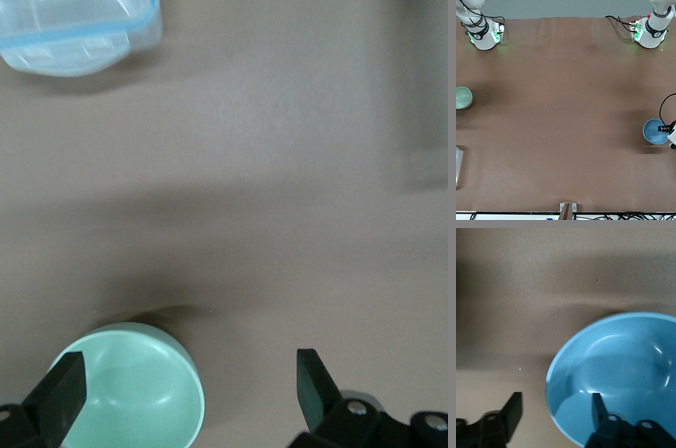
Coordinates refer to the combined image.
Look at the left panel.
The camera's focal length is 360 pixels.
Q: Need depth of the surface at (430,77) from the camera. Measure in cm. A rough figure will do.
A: It's about 29 cm away.
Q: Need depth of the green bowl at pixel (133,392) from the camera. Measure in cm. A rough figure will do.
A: It's about 34 cm away.
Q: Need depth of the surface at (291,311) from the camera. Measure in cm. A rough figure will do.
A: It's about 34 cm away.
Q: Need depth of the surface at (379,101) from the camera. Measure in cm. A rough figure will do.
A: It's about 30 cm away.
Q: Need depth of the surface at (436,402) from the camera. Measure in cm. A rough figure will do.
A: It's about 35 cm away.
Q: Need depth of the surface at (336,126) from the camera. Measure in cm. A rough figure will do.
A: It's about 30 cm away.
